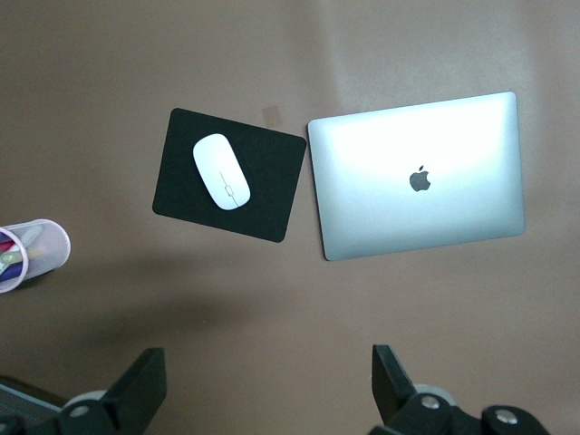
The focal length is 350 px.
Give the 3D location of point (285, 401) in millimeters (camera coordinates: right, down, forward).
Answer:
(-11, 295, 571)

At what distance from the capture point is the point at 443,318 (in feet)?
1.801

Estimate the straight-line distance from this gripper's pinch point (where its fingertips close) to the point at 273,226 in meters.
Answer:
0.375

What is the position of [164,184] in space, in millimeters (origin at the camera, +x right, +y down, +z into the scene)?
(-194, -56, 529)

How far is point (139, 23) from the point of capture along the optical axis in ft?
1.651

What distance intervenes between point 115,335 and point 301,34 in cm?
54.5

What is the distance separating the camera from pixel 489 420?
0.095m

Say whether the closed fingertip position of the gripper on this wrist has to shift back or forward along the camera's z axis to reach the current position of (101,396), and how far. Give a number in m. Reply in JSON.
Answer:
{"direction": "back", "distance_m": 0.048}

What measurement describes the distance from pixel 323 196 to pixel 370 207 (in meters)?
0.071

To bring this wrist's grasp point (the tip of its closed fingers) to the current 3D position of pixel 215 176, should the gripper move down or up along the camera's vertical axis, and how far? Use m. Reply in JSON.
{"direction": "up", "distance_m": 0.127}

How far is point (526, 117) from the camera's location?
50.9 centimetres

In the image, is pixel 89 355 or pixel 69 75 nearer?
pixel 69 75

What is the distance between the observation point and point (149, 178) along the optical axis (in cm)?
53.0

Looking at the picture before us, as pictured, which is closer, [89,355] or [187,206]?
[187,206]

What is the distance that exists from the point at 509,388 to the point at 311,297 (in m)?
0.355

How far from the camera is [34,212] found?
54.0cm

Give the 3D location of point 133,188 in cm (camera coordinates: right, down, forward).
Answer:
(-24.2, -5.1, 53.2)

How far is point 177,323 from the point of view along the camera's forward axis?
55.7 centimetres

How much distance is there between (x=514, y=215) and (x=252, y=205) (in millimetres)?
392

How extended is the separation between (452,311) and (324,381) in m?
0.232

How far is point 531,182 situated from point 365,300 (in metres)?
0.305

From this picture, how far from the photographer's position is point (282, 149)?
20.48 inches

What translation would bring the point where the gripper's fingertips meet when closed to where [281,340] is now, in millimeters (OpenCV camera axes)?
(-8, 127, 394)

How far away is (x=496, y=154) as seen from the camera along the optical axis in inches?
20.07
